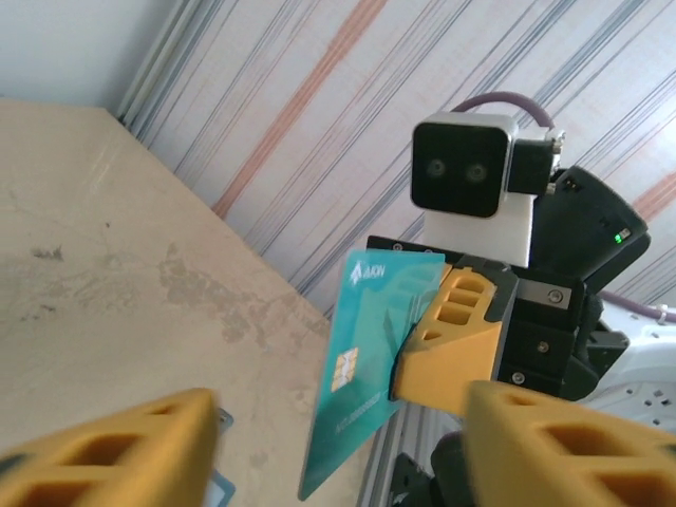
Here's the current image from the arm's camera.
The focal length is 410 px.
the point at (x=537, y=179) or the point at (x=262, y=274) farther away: point at (x=262, y=274)
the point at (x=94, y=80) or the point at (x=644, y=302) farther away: point at (x=94, y=80)
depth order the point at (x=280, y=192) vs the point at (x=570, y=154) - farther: point at (x=280, y=192)
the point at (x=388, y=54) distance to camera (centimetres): 66.9
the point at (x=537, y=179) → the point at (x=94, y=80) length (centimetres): 83.6
